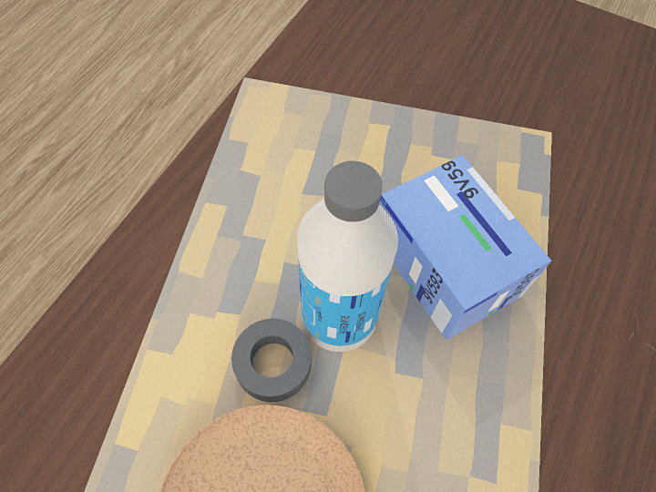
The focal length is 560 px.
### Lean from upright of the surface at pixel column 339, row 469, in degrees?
62

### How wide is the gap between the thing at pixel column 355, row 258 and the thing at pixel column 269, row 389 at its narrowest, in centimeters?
0.5

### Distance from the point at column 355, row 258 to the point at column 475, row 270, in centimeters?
12.8

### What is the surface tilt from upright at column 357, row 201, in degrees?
90

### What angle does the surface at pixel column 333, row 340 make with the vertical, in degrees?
0

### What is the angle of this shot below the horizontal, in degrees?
62

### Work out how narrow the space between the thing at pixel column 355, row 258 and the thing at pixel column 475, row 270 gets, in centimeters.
3.3

